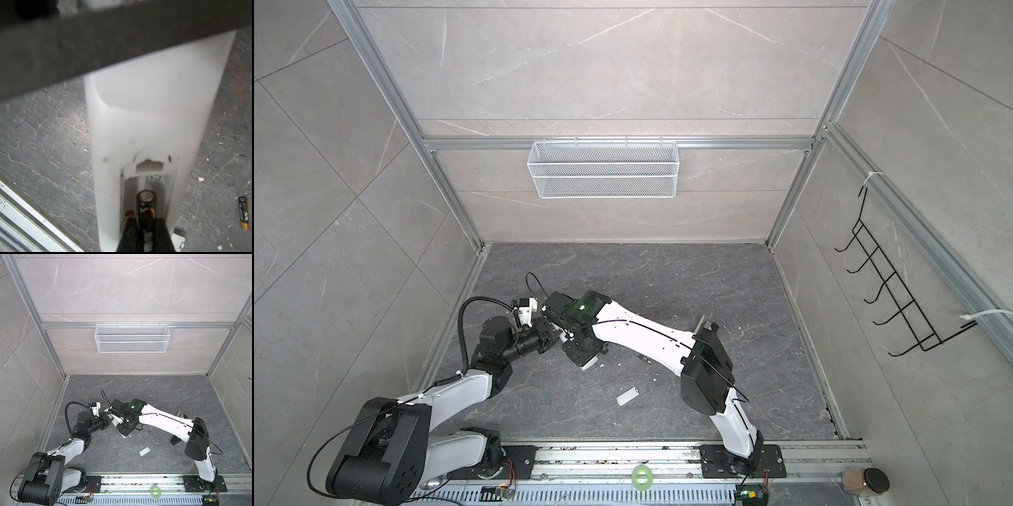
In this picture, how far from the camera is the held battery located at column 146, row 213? 3.1 in
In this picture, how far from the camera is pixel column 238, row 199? 8.2 in
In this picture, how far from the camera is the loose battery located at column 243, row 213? 8.0 in
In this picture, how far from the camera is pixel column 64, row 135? 8.9 in
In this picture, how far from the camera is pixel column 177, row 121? 2.3 in
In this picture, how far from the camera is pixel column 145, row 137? 2.4 in
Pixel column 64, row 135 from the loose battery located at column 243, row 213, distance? 10.1 in
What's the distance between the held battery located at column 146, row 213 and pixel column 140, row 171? 0.9 in
